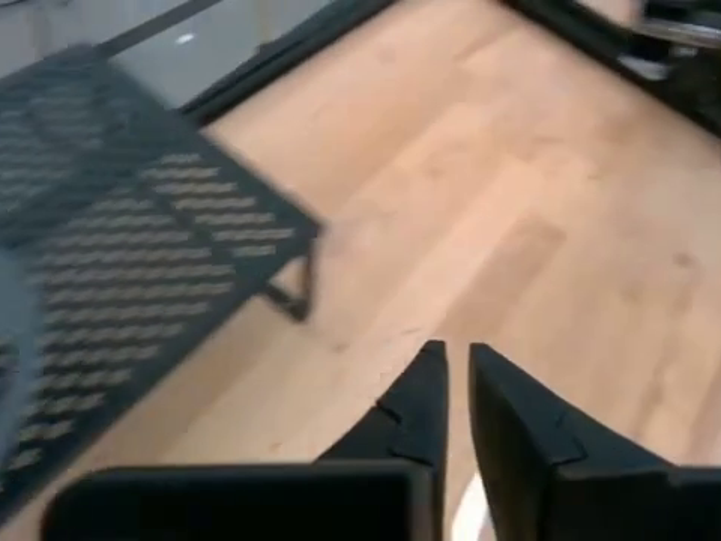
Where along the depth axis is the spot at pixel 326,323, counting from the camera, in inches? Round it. Approx. 16 in.
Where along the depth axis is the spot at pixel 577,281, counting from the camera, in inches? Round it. Approx. 18 in.
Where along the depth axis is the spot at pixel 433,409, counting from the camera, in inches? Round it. Approx. 3 in.
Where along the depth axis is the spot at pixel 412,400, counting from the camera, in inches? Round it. Approx. 3 in.
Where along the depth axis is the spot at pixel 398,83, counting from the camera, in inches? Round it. Approx. 22 in.
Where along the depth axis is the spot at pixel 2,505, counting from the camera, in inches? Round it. Approx. 8 in.
